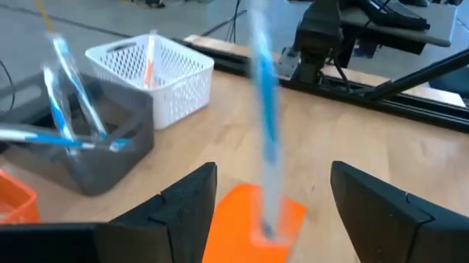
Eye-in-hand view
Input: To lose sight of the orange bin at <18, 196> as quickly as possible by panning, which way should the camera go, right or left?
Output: right
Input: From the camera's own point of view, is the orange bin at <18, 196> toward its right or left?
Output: left
